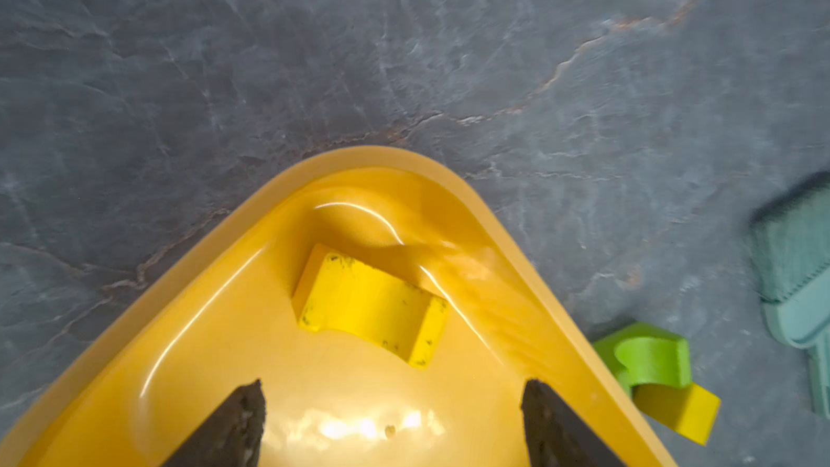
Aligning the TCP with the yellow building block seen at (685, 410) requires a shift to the right.
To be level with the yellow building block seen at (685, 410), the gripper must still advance 71 mm.
